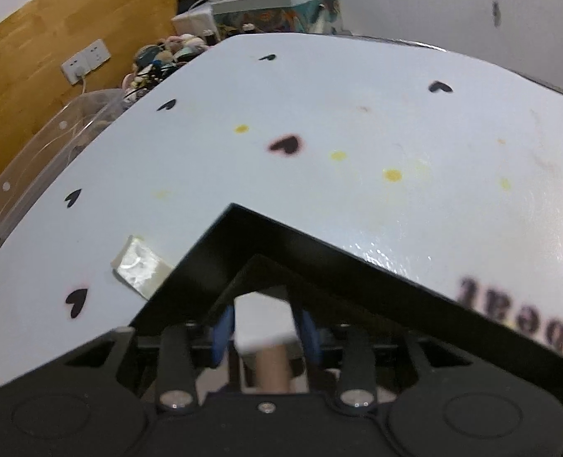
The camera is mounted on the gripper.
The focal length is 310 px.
Measured from the camera, the spot at pixel column 52, row 143 is 23 inches away.
Comparing the box at column 346, row 262 with the spot at pixel column 158, row 42, the object at greater depth is the spot at pixel column 158, row 42.
The depth of the spot at pixel column 520, row 356 is 4 inches.
The photo places the spot at pixel column 324, row 227 at a depth of 9 inches.
Going straight from the box at column 346, row 262 to the spot at pixel column 324, row 227 covers 4 inches.
